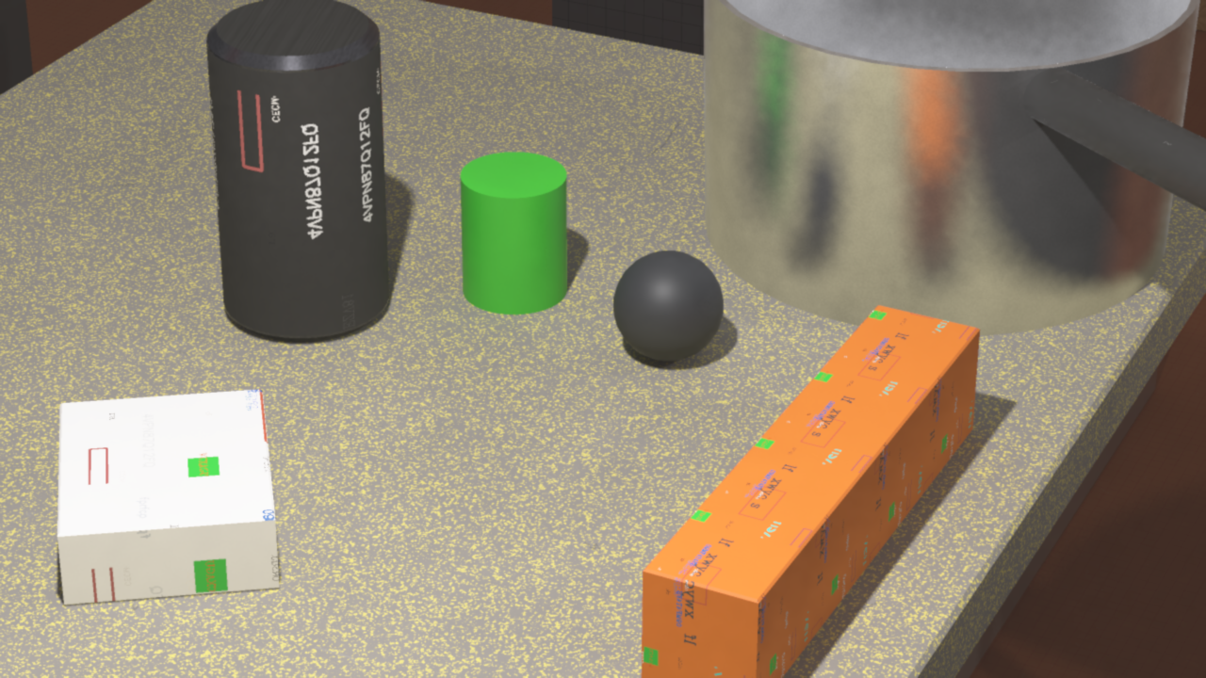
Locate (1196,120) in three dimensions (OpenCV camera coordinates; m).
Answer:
(0.719, -0.265, 3.581)

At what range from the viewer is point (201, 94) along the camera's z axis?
53.80 inches

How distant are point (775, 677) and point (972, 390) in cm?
18.1

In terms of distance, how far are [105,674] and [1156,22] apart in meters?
0.538

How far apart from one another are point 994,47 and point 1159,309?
175mm

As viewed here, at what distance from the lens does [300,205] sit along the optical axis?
1.127 m

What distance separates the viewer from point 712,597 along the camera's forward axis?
933mm

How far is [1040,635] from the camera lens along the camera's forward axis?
2624mm

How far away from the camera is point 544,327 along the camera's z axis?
117.2 cm

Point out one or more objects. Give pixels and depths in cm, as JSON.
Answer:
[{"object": "box", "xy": [165, 497], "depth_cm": 100.5}, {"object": "can", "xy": [300, 168], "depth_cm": 112.0}]

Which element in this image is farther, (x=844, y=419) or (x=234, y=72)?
(x=234, y=72)

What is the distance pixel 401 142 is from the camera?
1322 millimetres

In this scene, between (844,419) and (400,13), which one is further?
(400,13)

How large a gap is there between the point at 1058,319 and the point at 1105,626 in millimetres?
1509

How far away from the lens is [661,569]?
37.03 inches

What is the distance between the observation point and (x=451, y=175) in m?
1.293

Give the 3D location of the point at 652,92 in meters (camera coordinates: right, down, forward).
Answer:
(0.023, -0.114, 1.370)

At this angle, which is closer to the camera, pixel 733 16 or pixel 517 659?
pixel 517 659
